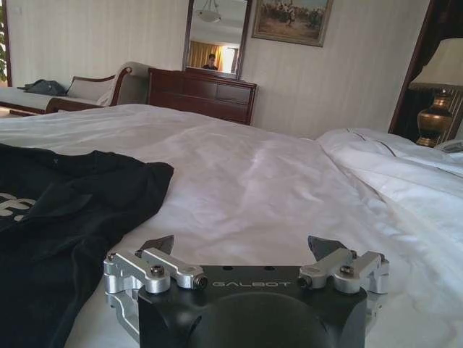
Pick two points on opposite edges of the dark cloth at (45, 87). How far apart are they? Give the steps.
Real size: about 46.5 cm
Opposite edges: (25, 85), (64, 89)
Apparent size = sqrt((64 - 25)^2 + (89 - 85)^2) = 39 px
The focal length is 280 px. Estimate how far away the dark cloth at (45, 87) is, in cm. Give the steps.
Depth = focal length * real size / apparent size = 280 * 46.5 / 39 = 333.8 cm
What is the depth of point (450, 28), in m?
2.70
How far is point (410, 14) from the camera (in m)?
2.90
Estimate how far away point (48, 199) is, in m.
0.34
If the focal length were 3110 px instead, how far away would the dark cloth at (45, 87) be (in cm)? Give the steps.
Depth = focal length * real size / apparent size = 3110 * 46.5 / 39 = 3708.1 cm
